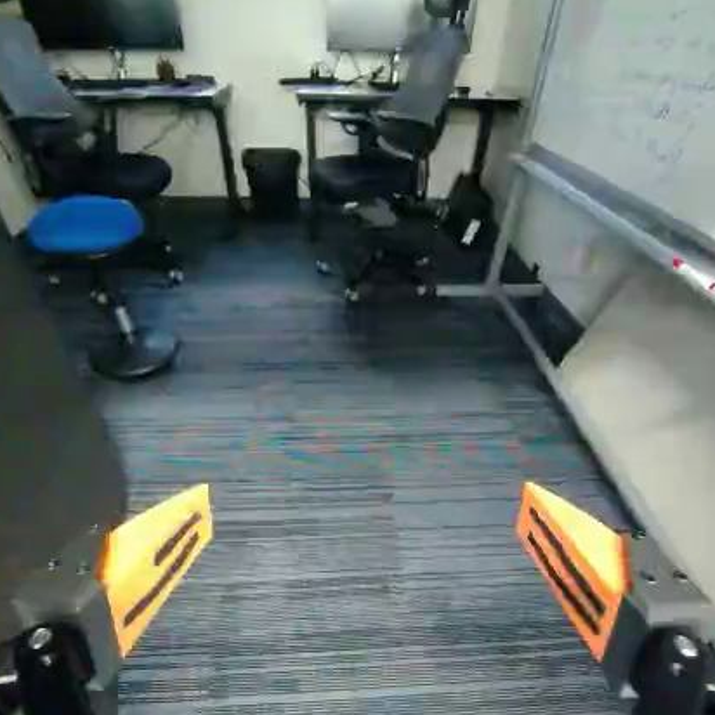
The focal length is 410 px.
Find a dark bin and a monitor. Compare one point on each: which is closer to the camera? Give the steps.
Dark bin: at (273, 167), depth ≈ 263.0 cm
Monitor: at (75, 7), depth ≈ 210.9 cm
Comparison: 210.9 < 263.0
Answer: monitor
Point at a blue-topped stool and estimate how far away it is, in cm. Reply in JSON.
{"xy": [84, 229], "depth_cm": 124.5}
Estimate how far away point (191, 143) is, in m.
2.701
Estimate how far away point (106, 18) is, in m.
2.150
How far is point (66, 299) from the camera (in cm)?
197.8
